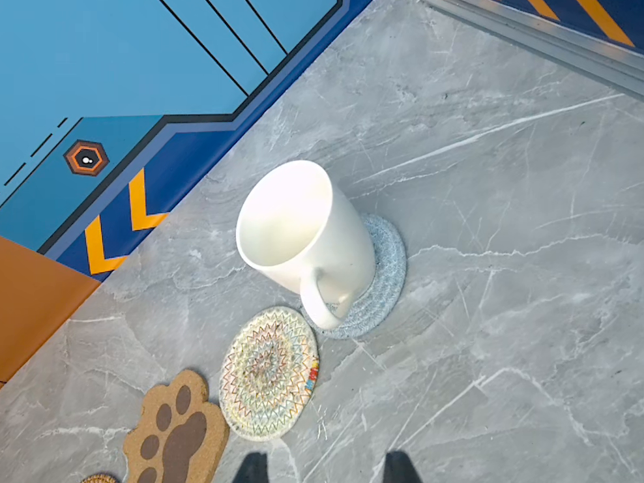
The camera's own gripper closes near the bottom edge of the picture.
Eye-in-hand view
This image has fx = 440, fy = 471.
Q1. How far would the fingers have to move in a straight line to touch the white cup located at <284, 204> in centimetres?
A1. Approx. 26.5 cm.

Q2. how far forward must the claw go to be level with the pale-blue coaster located at <375, 304>
I need it in centimetres.
A2. Approx. 23.1 cm.

Q3. In this image, how far are the gripper's fingertips from the paw coaster located at <175, 445> in centimetres?
A3. Approx. 36.3 cm.

Q4. how far is the pale-blue coaster located at <375, 304> off the gripper centerline, left or right in centimetres?
A4. 3.8 cm right.

